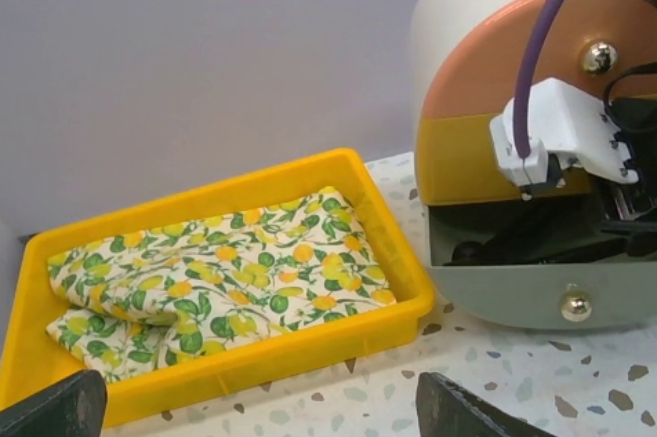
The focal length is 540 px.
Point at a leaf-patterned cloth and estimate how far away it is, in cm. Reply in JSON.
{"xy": [164, 297], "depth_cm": 46.9}
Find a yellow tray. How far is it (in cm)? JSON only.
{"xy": [36, 363], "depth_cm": 50.2}
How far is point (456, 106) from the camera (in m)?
0.382
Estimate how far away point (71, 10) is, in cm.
53.1
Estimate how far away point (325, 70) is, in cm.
61.3
